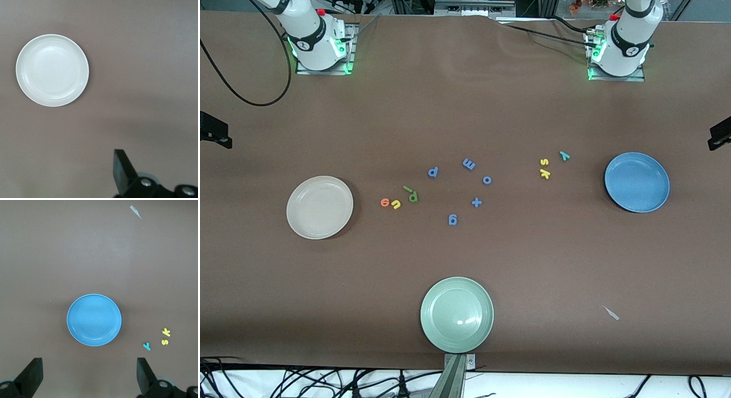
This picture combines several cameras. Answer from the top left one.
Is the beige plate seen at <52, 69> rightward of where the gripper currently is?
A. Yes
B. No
B
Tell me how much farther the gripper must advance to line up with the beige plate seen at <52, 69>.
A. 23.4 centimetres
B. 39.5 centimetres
B
